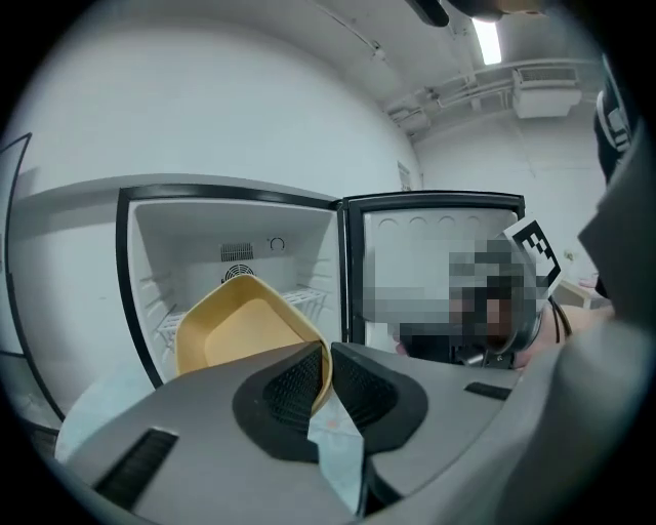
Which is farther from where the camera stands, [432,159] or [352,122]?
[432,159]

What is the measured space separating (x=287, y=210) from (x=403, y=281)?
267 millimetres

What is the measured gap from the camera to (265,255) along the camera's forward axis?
1.462 ft

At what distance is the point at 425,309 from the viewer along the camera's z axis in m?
0.280

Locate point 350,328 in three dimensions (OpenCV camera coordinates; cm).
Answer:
(4.8, 15.0, 33.8)

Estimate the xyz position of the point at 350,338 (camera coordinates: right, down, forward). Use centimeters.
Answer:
(4.9, 17.7, 33.9)

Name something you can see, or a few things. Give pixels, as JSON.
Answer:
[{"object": "container", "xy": [242, 333]}]

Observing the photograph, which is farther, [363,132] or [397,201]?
[363,132]

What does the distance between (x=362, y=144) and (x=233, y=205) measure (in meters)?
1.447

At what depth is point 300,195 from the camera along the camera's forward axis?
0.934 feet

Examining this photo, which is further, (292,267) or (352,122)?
(352,122)

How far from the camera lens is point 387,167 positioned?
146.5 centimetres

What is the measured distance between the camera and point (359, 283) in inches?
12.36

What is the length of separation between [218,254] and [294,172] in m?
0.649

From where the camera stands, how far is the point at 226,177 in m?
0.563

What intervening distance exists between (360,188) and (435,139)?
2.296m

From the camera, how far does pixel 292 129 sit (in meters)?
0.744

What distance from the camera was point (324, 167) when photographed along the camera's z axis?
911 millimetres
